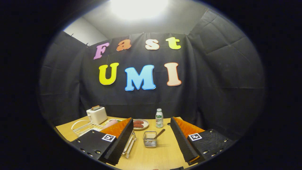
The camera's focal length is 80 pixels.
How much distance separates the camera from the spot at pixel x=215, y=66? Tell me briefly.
The estimated depth of the spot at pixel x=215, y=66 from the camera is 554 millimetres.
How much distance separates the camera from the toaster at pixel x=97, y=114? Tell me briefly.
The estimated depth of the toaster at pixel x=97, y=114 from the camera is 549 millimetres.
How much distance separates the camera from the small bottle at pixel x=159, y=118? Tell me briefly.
The estimated depth of the small bottle at pixel x=159, y=118 from the camera is 558 millimetres.
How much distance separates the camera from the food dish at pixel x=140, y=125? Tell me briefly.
The estimated depth of the food dish at pixel x=140, y=125 from the camera is 599 millimetres.
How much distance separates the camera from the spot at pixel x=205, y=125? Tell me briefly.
The estimated depth of the spot at pixel x=205, y=125 from the camera is 611 millimetres.
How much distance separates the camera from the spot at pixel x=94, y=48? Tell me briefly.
The estimated depth of the spot at pixel x=94, y=48 from the camera is 941 millimetres.
